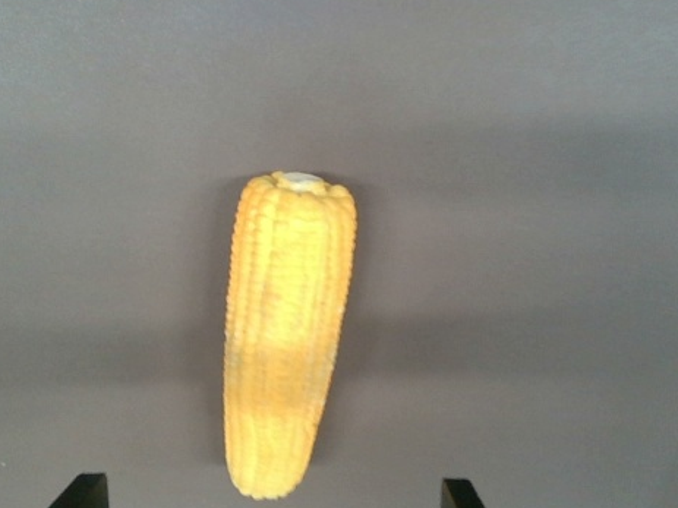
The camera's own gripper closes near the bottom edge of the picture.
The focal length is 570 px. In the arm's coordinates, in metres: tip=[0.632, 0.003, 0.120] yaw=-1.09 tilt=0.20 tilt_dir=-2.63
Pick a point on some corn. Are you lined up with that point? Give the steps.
Corn: pixel (295, 220)
Spot straight below the gripper: (287, 369)
Error right in the image ≈ 0.005 m
Error up in the image ≈ 0.063 m
Image right, in the arm's axes = (cos(yaw), sin(yaw)) = (cos(-1.09), sin(-1.09)) = (0.462, -0.887)
Image up, in the arm's axes = (-sin(yaw), cos(yaw)) = (0.887, 0.462)
Move = error right × image right + error up × image up = 0.005 × (0.462, -0.887) + 0.063 × (0.887, 0.462) = (0.058, 0.025) m
Target = tip + move = (0.632, 0.003) + (0.058, 0.025) = (0.690, 0.028) m
Distance to move = √(0.058² + 0.025²) = 0.063 m
Lined up (within 0.02 m)? 0.063 ≥ 0.02, so no
